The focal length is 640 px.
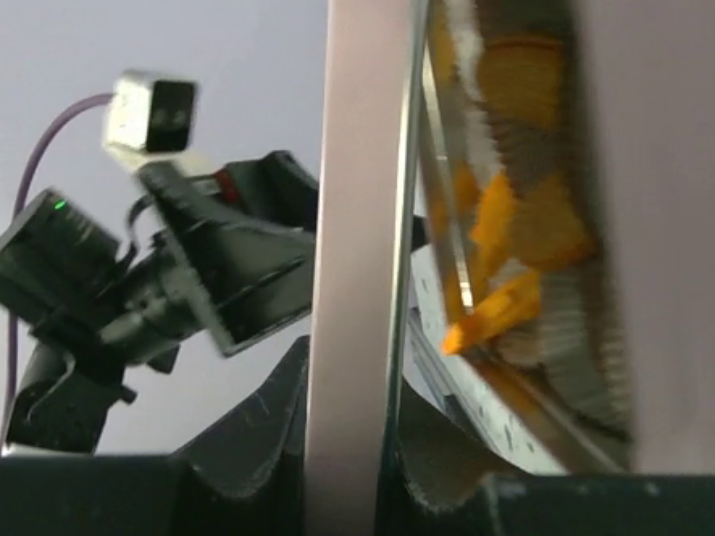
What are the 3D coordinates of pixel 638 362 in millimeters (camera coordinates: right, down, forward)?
(99, 33, 224)

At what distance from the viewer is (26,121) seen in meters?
0.68

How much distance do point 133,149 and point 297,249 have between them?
120 mm

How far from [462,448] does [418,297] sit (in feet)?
2.14

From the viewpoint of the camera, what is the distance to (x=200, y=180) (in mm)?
360

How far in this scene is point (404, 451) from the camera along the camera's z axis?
3.21 inches

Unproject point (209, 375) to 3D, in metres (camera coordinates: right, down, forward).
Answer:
(-0.188, 0.136, 0.798)

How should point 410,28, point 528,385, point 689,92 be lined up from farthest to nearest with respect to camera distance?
point 528,385, point 689,92, point 410,28

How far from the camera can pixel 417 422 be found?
9.3 cm

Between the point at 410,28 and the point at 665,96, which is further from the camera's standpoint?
the point at 665,96

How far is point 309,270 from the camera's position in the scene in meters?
0.29

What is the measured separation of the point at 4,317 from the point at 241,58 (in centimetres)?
40.8

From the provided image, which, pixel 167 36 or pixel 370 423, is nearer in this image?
pixel 370 423

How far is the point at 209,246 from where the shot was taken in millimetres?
305

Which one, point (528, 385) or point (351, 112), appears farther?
point (528, 385)

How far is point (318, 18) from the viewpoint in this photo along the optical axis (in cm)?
70.6

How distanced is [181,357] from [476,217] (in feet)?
1.92

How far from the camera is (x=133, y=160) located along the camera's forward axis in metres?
0.34

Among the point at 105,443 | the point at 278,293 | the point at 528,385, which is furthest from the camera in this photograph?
the point at 105,443

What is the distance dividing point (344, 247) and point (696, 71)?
14.9cm

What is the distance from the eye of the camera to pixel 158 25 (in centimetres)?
68.1

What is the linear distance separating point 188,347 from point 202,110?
0.29 meters

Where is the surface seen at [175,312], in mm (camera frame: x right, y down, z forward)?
(-104, 25, 360)
